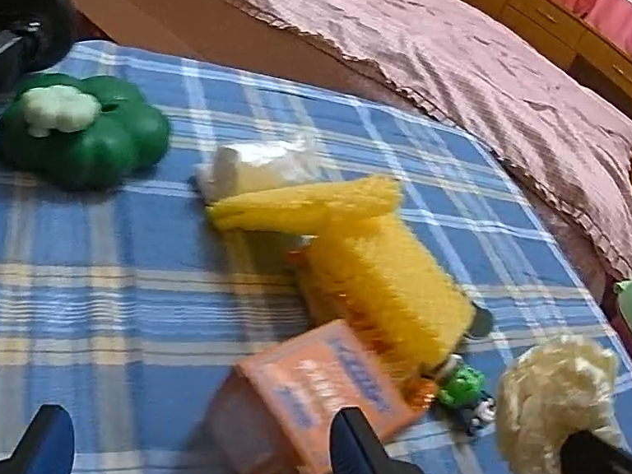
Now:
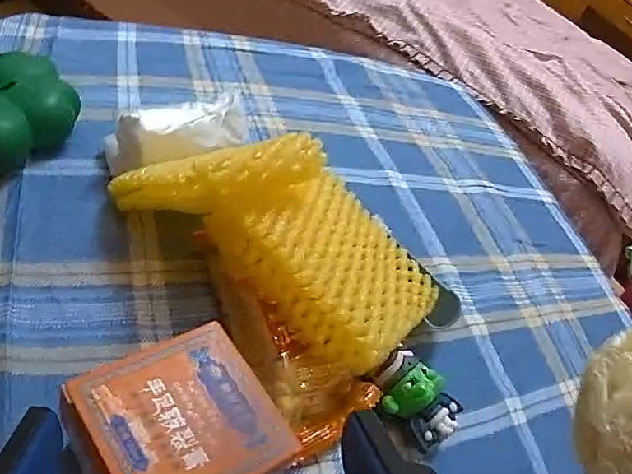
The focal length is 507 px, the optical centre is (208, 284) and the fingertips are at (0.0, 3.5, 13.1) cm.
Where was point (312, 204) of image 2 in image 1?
[387, 234]
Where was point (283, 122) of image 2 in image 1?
[335, 162]
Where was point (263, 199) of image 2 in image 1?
[357, 227]
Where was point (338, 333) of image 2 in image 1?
[415, 336]
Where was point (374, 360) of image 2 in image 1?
[437, 360]
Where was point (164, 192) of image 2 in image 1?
[272, 216]
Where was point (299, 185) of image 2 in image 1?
[381, 218]
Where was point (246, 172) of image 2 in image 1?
[352, 204]
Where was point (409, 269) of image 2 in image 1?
[454, 291]
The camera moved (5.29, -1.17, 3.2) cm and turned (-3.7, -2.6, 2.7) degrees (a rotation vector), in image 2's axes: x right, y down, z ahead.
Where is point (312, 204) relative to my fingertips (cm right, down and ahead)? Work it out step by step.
In image 1: (387, 234)
Lens distortion: too large to triangulate
Depth by eye ≈ 19.1 cm
Right of the camera = (x − centre x) × depth / focal length = (312 − 208) × 19.1 / 507 = 3.9 cm
Down from the camera = (y − centre y) × depth / focal length = (204 − 284) × 19.1 / 507 = -3.0 cm
From the fingertips = (right, down, depth) − fingertips = (3.9, -3.0, 19.1) − (0.0, 3.5, 13.1) = (3.9, -6.5, 6.0) cm
Is that point where the fingertips would close? no
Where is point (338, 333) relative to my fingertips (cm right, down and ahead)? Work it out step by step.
In image 1: (415, 336)
Lens distortion: too large to triangulate
Depth by eye ≈ 15.8 cm
Right of the camera ≈ 4.2 cm
Down from the camera ≈ 1.6 cm
From the fingertips = (right, down, depth) − fingertips = (4.2, 1.6, 15.8) − (0.0, 3.5, 13.1) = (4.2, -1.9, 2.7) cm
Is that point where the fingertips would close? no
